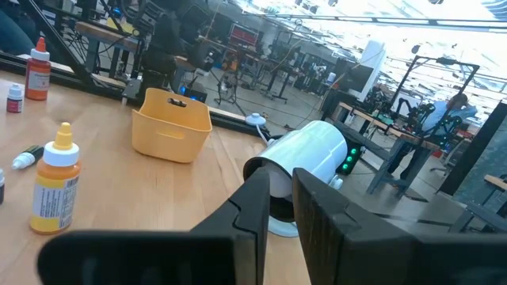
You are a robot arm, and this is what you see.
In the photo, the bottle @ column 59, row 165 is found to the left of the gripper.
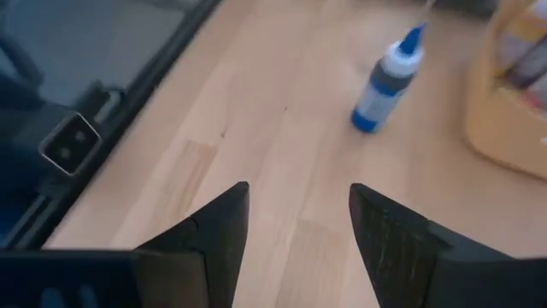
In the photo, the round blue-capped food coloring bottle is found to the right of the gripper.
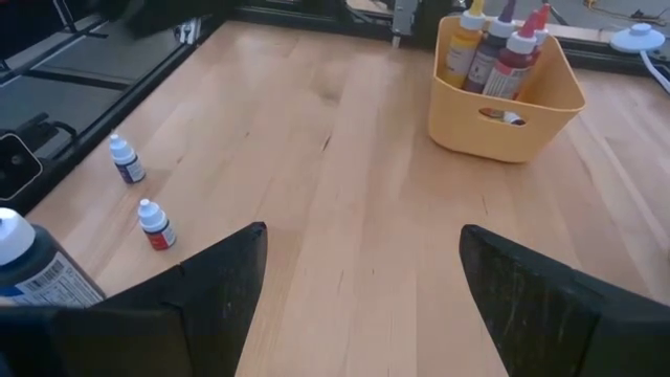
In the photo, the round blue-capped food coloring bottle @ column 124, row 156 is found to the left of the gripper.
